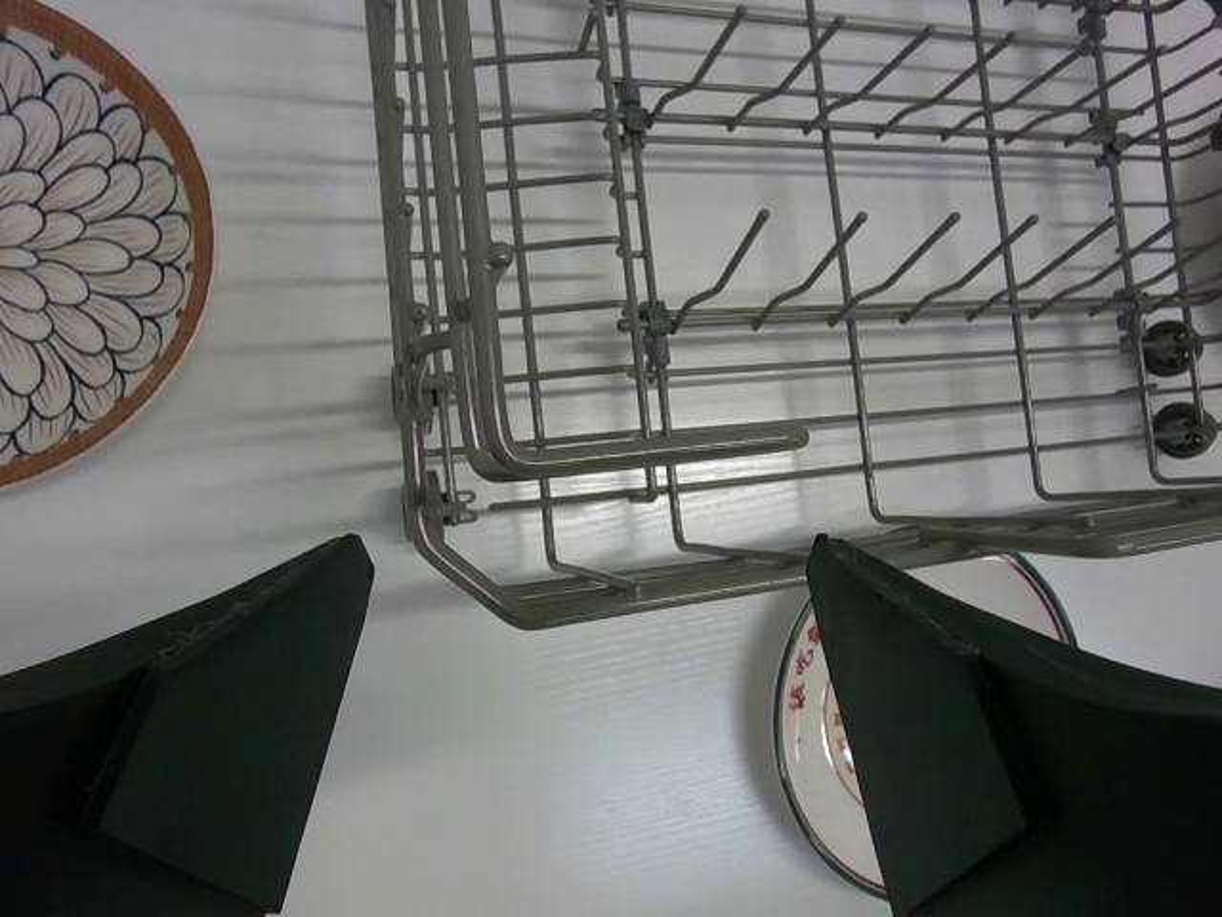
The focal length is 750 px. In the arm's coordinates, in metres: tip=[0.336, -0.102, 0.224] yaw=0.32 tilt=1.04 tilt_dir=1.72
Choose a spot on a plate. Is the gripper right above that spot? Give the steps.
Plate: pixel (104, 190)
Spot straight below the gripper: (473, 564)
Error right in the picture: about -0.161 m
Error up in the picture: about 0.158 m
Picture right, in the arm's axes = (cos(yaw), sin(yaw)) = (cos(0.32), sin(0.32)) = (0.949, 0.315)
Picture up, in the arm's axes = (-sin(yaw), cos(yaw)) = (-0.315, 0.949)
Move = error right * picture right + error up * picture up = -0.161 * (0.949, 0.315) + 0.158 * (-0.315, 0.949) = (-0.203, 0.099) m
Target = tip + move = (0.336, -0.102) + (-0.203, 0.099) = (0.133, -0.003) m
Distance to move = sqrt((-0.203)^2 + 0.099^2) = 0.226 m
Lined up (within 0.02 m)? 0.226 >= 0.02, so no
